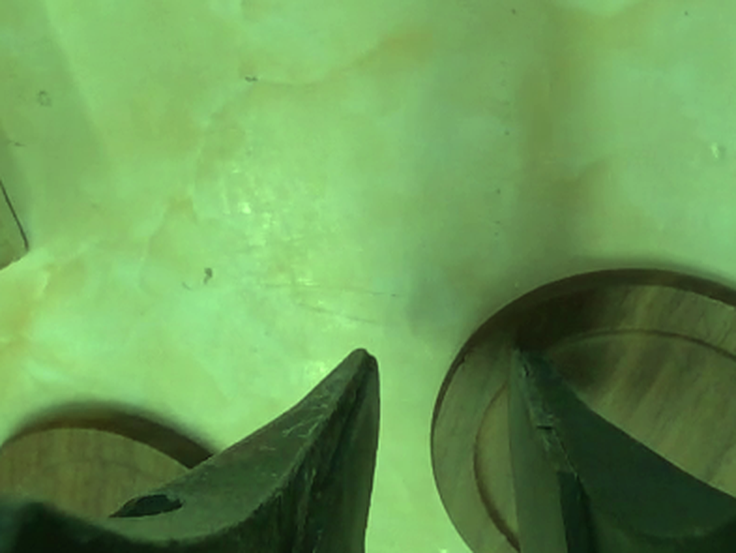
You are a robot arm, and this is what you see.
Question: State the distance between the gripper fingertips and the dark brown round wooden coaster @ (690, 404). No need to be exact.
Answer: My estimate: 5 centimetres.

